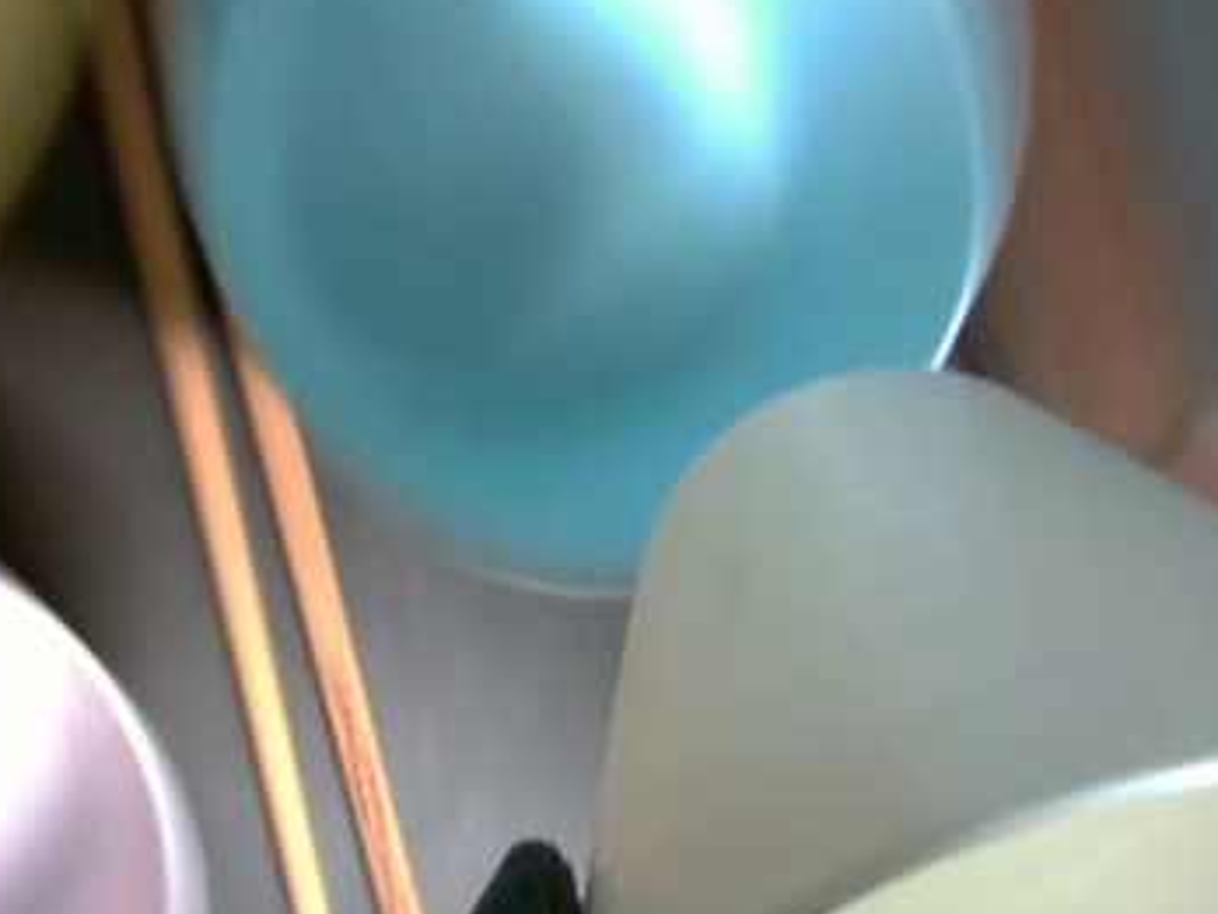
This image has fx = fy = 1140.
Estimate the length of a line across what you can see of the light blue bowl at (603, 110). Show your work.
Actual size ≈ 12.3 cm
Opposite edges: (201, 227), (999, 227)
Size in pixels = 999 − 201 = 798 px
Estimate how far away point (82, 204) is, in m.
0.17
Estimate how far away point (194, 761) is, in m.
0.19
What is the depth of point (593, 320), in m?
0.20
